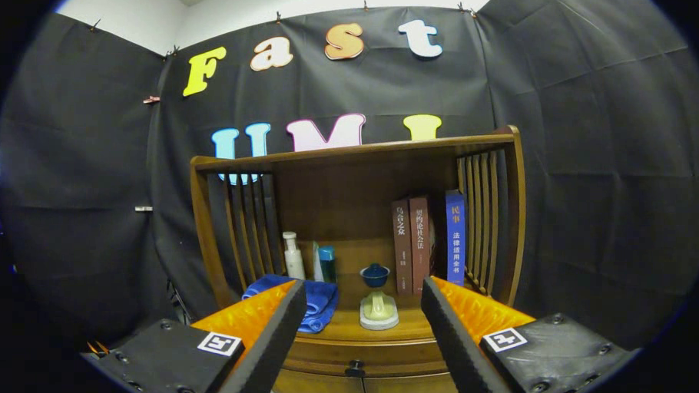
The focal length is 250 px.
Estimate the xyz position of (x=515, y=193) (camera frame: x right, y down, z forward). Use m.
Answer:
(0.251, 0.000, 0.325)

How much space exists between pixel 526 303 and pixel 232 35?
2222mm

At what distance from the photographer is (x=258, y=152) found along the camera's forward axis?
1050 mm

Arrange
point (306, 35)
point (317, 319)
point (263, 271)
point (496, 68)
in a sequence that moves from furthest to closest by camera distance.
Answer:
point (306, 35)
point (496, 68)
point (263, 271)
point (317, 319)

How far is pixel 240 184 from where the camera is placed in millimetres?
550

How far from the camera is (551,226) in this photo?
71.2 cm

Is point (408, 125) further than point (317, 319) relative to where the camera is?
Yes

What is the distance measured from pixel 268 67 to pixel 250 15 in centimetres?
57.2

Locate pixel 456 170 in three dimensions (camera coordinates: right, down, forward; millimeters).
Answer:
(292, -80, 641)

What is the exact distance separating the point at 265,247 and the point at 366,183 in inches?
13.45

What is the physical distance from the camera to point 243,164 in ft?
1.28

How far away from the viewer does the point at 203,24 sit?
1.10 metres

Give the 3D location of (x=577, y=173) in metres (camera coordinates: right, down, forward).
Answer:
(0.756, -0.071, 0.578)

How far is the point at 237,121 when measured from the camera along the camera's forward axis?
1058 millimetres

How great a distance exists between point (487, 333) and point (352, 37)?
134.0 cm

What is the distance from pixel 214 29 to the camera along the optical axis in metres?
1.09

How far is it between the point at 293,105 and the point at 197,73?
0.70 meters

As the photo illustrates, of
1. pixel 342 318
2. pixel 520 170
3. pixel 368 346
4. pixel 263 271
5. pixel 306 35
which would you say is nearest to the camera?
pixel 520 170

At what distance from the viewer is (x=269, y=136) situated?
1046mm

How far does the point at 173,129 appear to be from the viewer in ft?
3.55

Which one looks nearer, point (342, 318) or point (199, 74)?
point (342, 318)

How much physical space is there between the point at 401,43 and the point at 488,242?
109.7 centimetres
